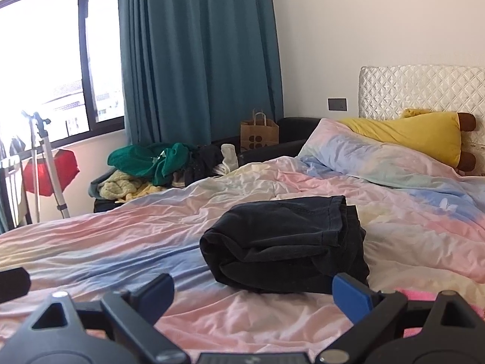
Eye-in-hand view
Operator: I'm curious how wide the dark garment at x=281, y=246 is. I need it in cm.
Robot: About 28.3 centimeters across.
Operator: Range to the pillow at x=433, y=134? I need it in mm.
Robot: The depth is 931 millimeters.
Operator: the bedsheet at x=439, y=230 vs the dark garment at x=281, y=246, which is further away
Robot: The bedsheet sits farther back.
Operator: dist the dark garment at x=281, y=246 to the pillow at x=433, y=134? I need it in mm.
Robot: I'd say 908 millimeters.
